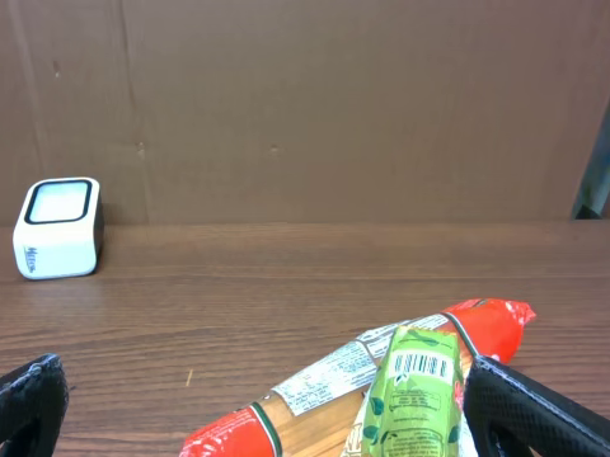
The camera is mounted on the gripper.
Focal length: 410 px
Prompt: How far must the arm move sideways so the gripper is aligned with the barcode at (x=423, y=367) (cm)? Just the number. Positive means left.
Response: -9.1

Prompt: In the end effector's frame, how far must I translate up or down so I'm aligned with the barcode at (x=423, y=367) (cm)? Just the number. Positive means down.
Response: 9.9

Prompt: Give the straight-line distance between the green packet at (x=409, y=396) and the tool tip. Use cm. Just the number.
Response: 15.9

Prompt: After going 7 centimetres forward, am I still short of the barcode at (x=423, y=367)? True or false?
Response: true

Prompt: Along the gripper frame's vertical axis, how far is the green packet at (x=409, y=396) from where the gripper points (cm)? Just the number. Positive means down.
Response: 10.3

